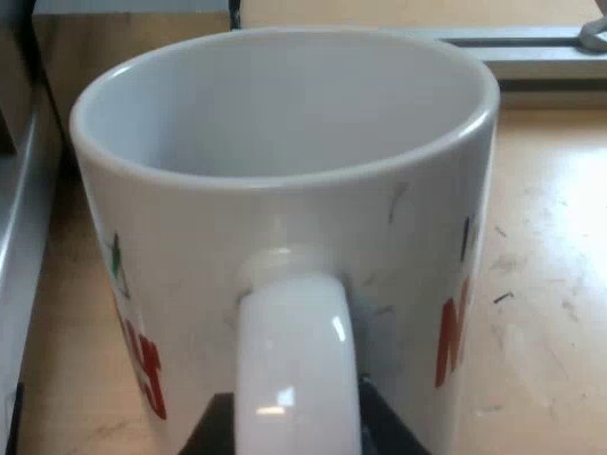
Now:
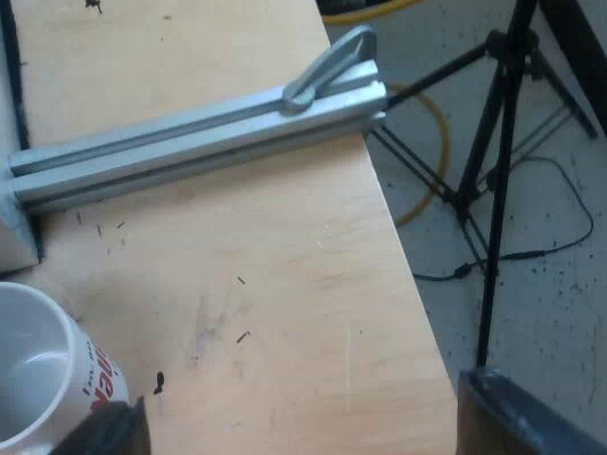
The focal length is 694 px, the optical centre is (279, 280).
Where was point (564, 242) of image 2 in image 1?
out of view
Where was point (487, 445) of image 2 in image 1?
on the gripper
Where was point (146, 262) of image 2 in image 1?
hidden
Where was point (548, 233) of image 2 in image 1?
out of view
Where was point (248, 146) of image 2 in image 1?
[520, 89]
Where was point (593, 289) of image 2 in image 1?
out of view
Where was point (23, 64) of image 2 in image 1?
out of view
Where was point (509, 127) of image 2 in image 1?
out of view
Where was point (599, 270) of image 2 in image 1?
out of view
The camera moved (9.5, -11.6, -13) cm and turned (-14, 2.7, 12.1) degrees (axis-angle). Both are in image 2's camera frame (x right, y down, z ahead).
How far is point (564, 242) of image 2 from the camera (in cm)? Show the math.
Same point in image 1: out of view, so can't triangulate
Estimated depth ≈ 133.1 cm
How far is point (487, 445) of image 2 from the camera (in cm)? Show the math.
Same point in image 1: it moves with the camera, so can't triangulate
Estimated depth ≈ 10.3 cm
